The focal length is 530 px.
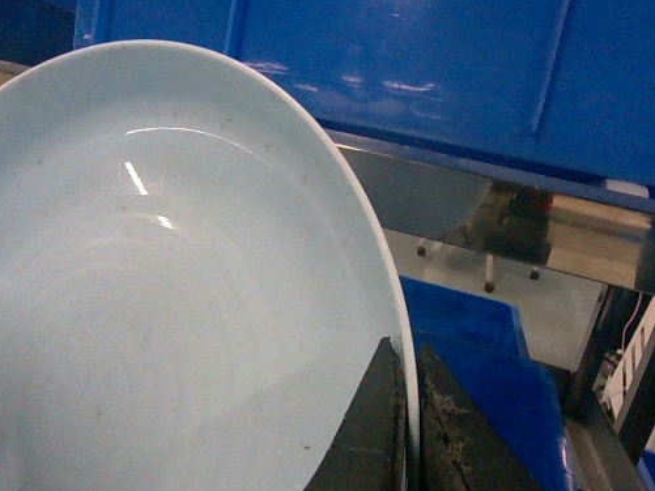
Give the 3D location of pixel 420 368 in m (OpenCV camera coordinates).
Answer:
(0.015, 0.020, 0.086)

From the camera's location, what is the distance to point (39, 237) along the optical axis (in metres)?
0.154

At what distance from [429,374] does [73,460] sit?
0.312 ft

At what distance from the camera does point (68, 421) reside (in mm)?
133

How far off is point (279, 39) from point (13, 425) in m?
0.263

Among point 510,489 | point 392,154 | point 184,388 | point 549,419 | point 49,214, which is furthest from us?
point 549,419

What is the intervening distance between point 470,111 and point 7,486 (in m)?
0.264

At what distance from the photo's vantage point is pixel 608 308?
0.950 meters

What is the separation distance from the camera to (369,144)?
26.9 centimetres

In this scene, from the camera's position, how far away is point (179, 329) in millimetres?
127

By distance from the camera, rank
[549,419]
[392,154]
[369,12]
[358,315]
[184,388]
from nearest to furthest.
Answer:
[358,315]
[184,388]
[392,154]
[369,12]
[549,419]

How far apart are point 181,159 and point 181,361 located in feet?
0.169

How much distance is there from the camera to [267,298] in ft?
0.399

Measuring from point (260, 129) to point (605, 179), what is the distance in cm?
22.6

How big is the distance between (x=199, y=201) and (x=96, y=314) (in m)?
0.040

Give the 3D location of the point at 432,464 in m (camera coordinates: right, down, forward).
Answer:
(0.015, 0.032, 0.077)

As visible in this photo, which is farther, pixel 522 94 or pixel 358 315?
pixel 522 94

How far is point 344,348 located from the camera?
0.107 m

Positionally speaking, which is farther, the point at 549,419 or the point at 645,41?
the point at 549,419

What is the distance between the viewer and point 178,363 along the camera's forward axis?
125 mm

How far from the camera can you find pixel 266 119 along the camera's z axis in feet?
0.393

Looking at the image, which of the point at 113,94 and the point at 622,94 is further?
the point at 622,94

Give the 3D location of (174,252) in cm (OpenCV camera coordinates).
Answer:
(-3.9, 0.2, 13.5)
